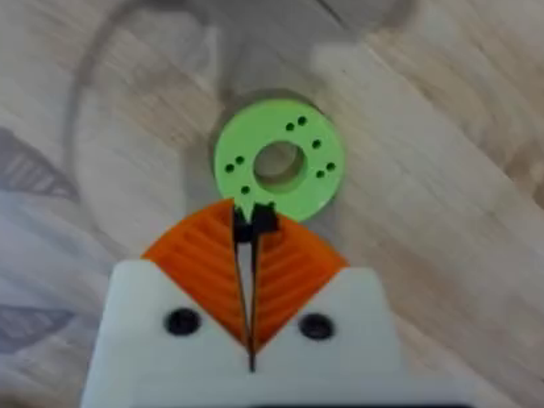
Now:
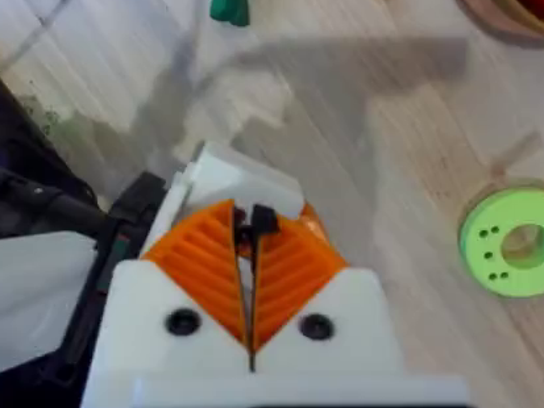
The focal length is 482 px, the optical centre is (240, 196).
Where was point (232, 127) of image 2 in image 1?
out of view
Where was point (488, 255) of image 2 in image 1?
[245, 190]
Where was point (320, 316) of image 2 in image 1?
on the gripper
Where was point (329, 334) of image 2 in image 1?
on the gripper
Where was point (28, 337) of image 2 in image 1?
out of view
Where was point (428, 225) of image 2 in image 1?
[179, 176]
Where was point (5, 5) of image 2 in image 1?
out of view
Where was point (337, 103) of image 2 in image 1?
[13, 71]
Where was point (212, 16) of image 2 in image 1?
out of view
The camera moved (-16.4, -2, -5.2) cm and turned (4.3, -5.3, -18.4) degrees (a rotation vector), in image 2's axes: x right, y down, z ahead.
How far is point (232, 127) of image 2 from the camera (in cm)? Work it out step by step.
In image 1: out of view, so can't triangulate
Depth ≈ 39.3 cm
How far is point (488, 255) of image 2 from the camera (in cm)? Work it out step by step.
In image 1: (245, 190)
Lens distortion: small
With the camera's turn undone = (245, 190) rotated by (-4.3, 5.3, 18.4) degrees = (285, 235)
Parallax in x = 285 - 488 = -203 px
Pixels from centre = 285 - 240 = 45 px
Depth = (focal length · move right - pixels from centre · move ahead) / parallax = (482 · (-16.4) - 45 · (-5.2)) / (-203) = (-7904.8 - (-234)) / (-203) = -7670.8 / (-203) = 37.8 cm
